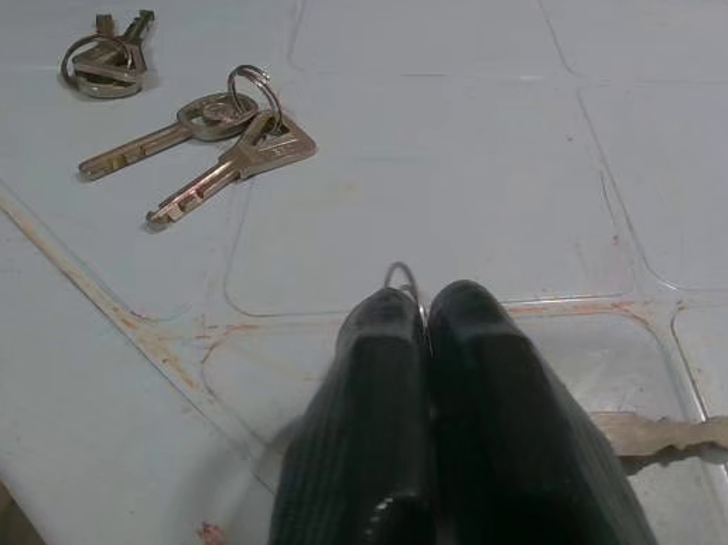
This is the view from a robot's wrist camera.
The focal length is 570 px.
### Pixel 253,106: how much farther than pixel 159,410 (cm)? Roughly is fine.
Roughly 7 centimeters.

### Say the depth of pixel 168,74. [cm] Roughly is fine.
It's 20 centimeters away.

### Determine whether pixel 259,188 is located at a distance greater than 10 centimeters from the camera.
yes

### Estimate depth: pixel 494,209. [cm] Roughly is fine.
Roughly 16 centimeters from the viewpoint.

